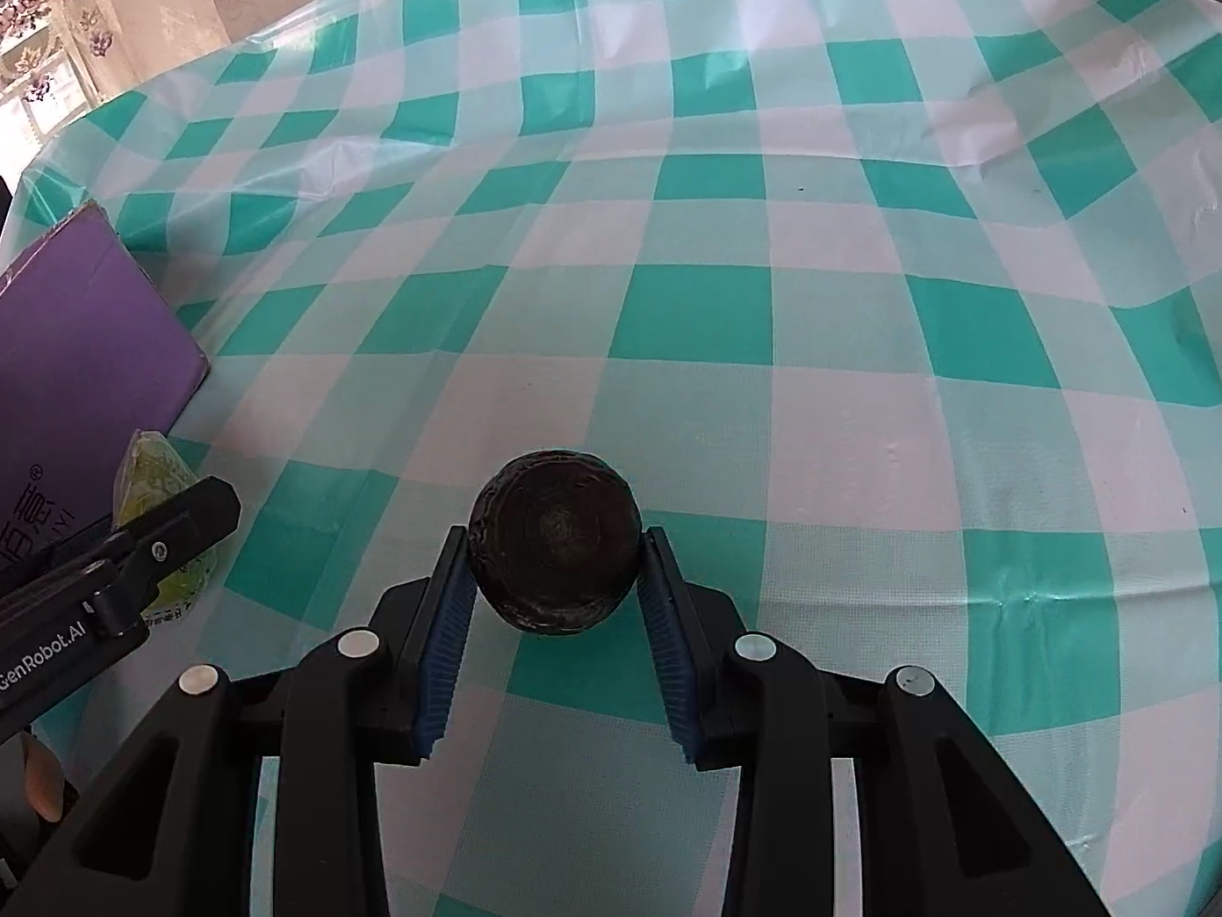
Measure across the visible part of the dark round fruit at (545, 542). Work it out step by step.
Actual span ≈ 3.6 cm
Edge pixels: (469, 542), (639, 542)
Span in pixels = 639 - 469 = 170 px
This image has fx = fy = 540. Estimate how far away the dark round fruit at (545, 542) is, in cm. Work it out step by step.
Depth = focal length · actual span / span in pixels = 540 · 3.6 / 170 = 11.4 cm
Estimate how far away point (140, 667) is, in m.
0.142
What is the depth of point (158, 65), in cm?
66.5
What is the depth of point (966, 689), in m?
0.088
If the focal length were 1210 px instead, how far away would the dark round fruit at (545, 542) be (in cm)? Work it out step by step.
Depth = focal length · actual span / span in pixels = 1210 · 3.6 / 170 = 25.6 cm
